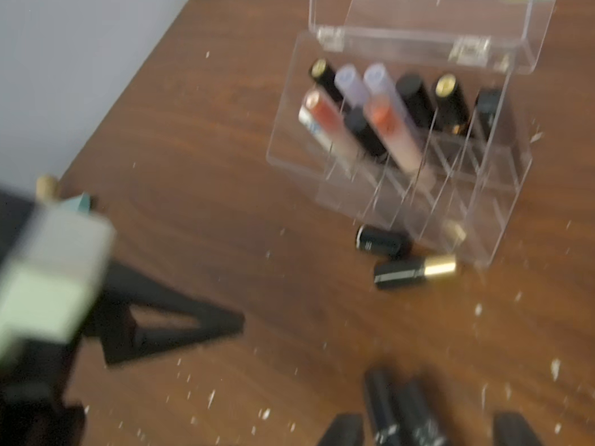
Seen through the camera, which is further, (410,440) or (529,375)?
(410,440)

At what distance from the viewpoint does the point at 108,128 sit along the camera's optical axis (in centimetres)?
69.8

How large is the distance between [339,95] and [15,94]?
56.4cm

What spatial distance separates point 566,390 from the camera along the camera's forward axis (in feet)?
0.63

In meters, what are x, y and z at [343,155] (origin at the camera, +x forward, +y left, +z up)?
(0.311, -0.040, 0.052)

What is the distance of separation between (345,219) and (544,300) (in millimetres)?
181

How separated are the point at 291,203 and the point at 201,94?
279 millimetres

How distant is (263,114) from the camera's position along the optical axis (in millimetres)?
493

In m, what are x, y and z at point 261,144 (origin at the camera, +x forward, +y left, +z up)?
(0.469, 0.036, 0.085)

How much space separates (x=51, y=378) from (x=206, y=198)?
0.29 meters

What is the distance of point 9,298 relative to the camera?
0.15 m

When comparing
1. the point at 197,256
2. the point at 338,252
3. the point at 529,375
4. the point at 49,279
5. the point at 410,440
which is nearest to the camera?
the point at 49,279

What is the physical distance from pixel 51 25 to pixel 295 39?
37.3 cm

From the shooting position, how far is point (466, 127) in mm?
241

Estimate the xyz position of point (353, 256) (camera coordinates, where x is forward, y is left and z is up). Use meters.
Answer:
(0.325, -0.050, -0.026)

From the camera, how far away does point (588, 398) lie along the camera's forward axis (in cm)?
18.3

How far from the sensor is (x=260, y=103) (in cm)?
50.8

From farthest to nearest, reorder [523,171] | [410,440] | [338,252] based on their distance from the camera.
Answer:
[338,252] → [523,171] → [410,440]

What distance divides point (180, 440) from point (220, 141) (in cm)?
31.0

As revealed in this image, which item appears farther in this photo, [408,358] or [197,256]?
[197,256]

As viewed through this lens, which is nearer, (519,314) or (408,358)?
(519,314)

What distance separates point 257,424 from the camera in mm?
312

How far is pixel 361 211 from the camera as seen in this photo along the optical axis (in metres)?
0.32
